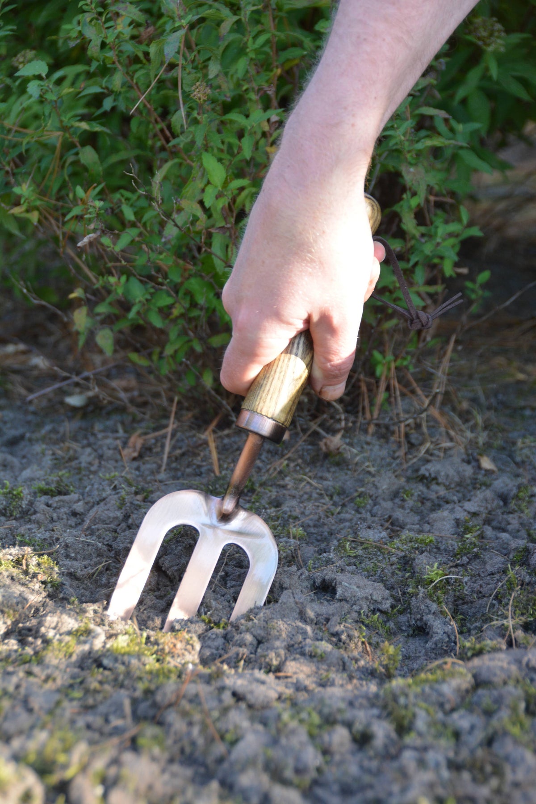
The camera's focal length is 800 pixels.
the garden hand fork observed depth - 17.2 in
